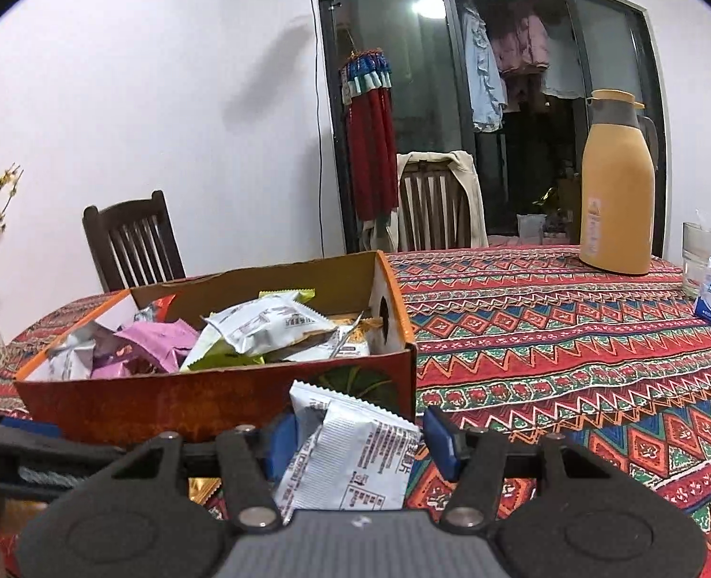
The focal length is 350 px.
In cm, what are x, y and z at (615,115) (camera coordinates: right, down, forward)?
(40.8, -29.5, 39.9)

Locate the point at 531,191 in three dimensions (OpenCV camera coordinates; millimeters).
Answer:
(1824, -1068, 3294)

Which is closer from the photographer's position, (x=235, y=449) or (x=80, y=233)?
(x=235, y=449)

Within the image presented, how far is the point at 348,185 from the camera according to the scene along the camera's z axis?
5.780 ft

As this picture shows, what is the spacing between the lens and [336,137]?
1617mm

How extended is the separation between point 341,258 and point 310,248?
63.60 inches

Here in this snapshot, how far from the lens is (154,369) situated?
271mm

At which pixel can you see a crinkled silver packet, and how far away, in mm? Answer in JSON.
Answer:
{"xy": [352, 458], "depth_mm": 112}

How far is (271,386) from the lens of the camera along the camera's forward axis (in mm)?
177

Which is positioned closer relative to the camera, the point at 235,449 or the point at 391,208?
the point at 235,449

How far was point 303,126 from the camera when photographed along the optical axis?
1.77 metres

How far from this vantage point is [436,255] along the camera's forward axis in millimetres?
629

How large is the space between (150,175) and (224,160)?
714mm

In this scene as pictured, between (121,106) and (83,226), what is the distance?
0.46m

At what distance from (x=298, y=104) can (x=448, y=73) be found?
878mm

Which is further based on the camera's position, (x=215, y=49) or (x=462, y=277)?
(x=215, y=49)

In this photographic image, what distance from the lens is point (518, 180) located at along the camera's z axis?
324.5 centimetres

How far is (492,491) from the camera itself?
5.8cm
